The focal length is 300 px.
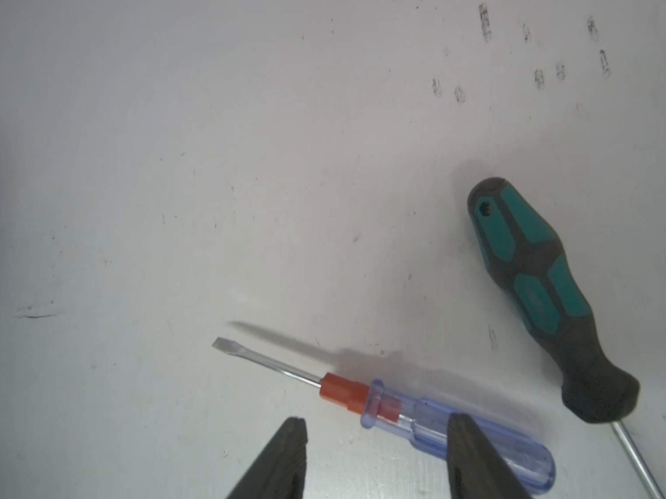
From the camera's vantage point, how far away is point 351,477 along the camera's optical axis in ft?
0.47

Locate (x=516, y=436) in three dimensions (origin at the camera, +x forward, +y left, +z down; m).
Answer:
(0.123, -0.081, 0.077)

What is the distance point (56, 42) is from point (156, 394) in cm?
25.3

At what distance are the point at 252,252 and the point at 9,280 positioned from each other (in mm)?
178

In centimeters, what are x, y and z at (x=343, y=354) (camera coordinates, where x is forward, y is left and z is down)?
(15.2, -0.6, 5.1)

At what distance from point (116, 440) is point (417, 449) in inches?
6.75

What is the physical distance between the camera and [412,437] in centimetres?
13.3

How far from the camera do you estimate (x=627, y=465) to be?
0.372ft

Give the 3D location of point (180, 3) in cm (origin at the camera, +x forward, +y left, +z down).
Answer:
(21.7, 10.5, -15.9)

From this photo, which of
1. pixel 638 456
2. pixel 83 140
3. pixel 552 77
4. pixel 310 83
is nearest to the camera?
pixel 638 456

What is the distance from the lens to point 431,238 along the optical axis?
0.489 feet

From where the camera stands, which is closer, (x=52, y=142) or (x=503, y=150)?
(x=503, y=150)

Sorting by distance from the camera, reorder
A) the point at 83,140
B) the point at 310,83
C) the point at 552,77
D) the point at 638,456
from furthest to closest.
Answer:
the point at 83,140 > the point at 310,83 > the point at 552,77 > the point at 638,456

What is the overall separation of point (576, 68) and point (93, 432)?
1.073 feet

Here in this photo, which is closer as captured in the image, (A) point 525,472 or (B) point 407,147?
(A) point 525,472

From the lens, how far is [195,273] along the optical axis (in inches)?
7.15

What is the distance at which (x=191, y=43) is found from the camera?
20.9cm

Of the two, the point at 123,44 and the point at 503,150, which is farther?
the point at 123,44

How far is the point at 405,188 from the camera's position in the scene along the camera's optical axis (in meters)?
0.16

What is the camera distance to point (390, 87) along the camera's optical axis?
0.17 m

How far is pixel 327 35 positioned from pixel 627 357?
0.725 ft

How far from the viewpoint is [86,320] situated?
0.20 m

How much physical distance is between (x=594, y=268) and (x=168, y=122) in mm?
255
